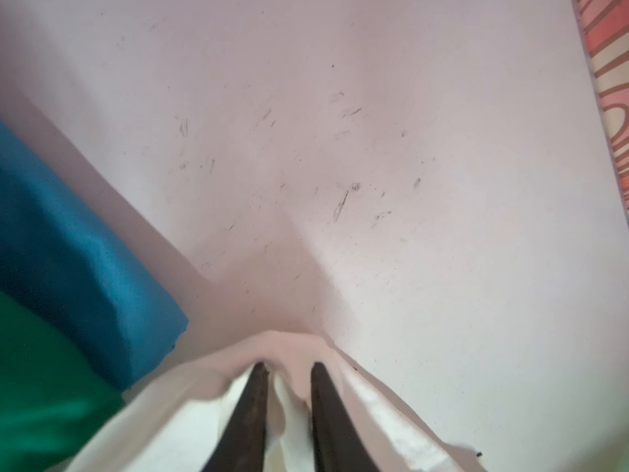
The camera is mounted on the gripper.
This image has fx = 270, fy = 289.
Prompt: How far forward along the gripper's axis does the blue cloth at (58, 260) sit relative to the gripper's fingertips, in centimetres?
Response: The blue cloth at (58, 260): 2.2 cm.

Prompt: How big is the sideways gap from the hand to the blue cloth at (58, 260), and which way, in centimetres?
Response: Probably 8.3 cm to the left.

